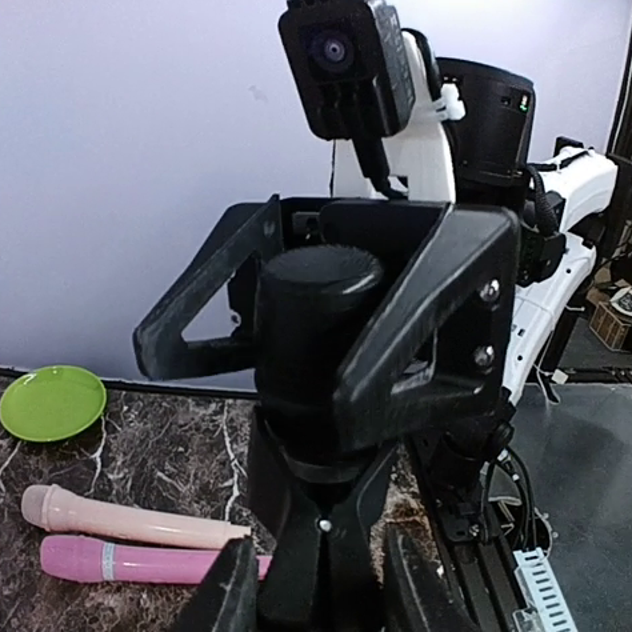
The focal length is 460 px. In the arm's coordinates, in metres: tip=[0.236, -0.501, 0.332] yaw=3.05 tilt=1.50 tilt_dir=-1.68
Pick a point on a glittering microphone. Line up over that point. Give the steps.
Glittering microphone: pixel (52, 508)
Going straight down, the gripper lands at: (317, 573)
Error right in the image ≈ -0.223 m
Error up in the image ≈ 0.177 m
Image right, in the arm's axes = (cos(yaw), sin(yaw)) = (cos(3.05), sin(3.05)) = (-0.996, 0.091)
Image up, in the arm's axes = (-sin(yaw), cos(yaw)) = (-0.091, -0.996)
Move = error right × image right + error up × image up = -0.223 × (-0.996, 0.091) + 0.177 × (-0.091, -0.996) = (0.206, -0.197) m
Target = tip + move = (0.236, -0.501) + (0.206, -0.197) = (0.442, -0.698) m
Distance to move = √(0.206² + (-0.197)²) = 0.285 m
Lined up to begin with (within 0.02 m)? 0.285 ≥ 0.02, so no
